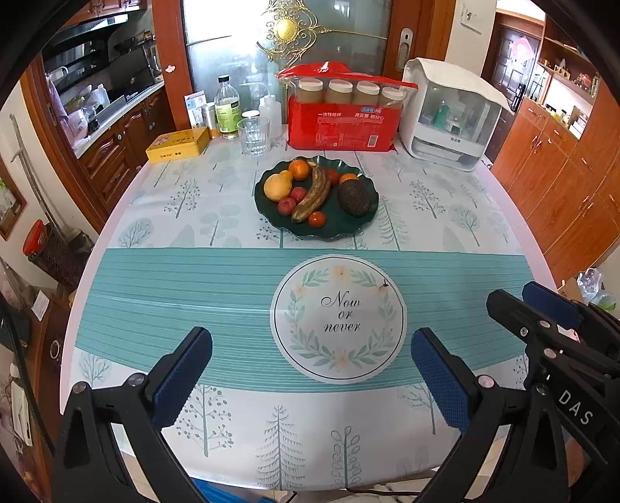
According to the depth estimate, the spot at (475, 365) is 11.5 inches from the camera.
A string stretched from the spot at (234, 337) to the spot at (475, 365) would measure 15.1 inches.
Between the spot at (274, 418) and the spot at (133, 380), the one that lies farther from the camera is the spot at (274, 418).
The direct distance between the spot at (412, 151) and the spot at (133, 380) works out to 28.7 inches.
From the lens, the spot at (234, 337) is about 12.5 inches away.
